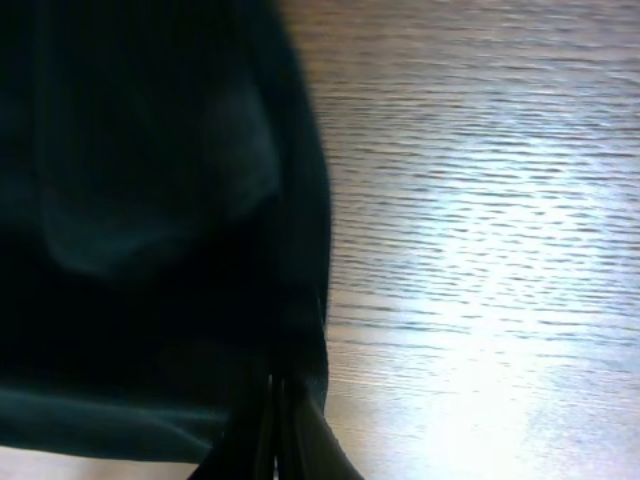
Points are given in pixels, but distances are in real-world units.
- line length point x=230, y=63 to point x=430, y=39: 0.042 m
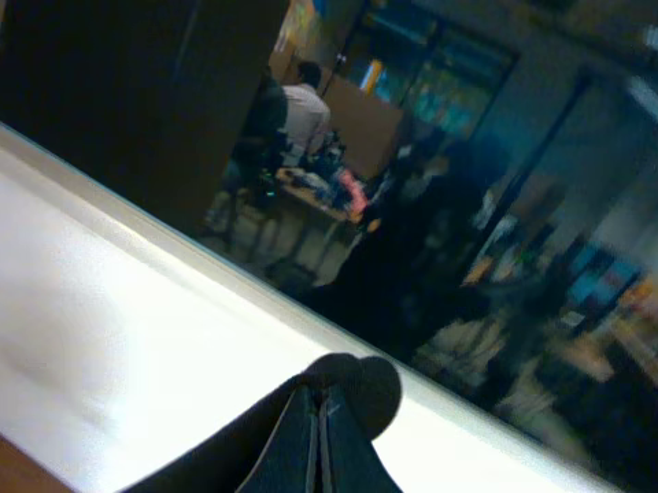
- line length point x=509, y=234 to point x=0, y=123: 0.620 m
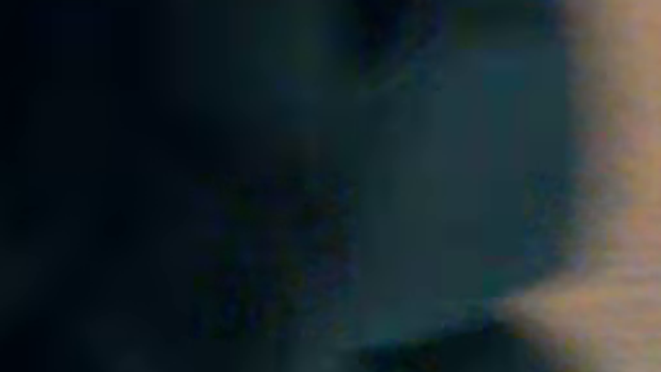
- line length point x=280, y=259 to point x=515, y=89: 0.057 m
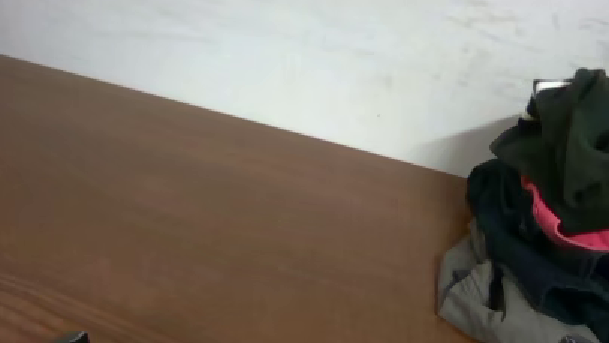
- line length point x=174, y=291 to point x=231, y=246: 0.071 m
